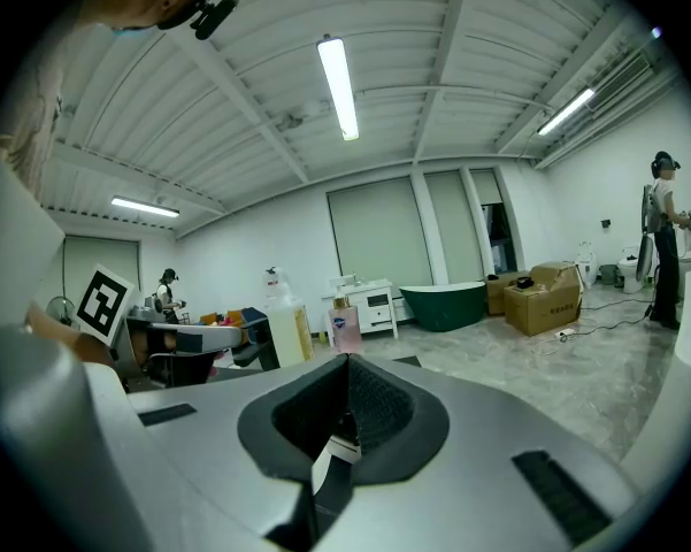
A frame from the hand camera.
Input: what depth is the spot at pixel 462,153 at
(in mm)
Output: 2334 millimetres
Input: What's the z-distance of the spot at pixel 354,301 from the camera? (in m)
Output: 2.392 metres
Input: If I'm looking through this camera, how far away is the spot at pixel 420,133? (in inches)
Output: 77.2 inches
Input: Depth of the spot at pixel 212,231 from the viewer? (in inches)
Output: 130.2 inches
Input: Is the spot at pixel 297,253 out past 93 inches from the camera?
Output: Yes
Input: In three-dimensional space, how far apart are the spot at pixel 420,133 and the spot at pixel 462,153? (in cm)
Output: 108.4 centimetres
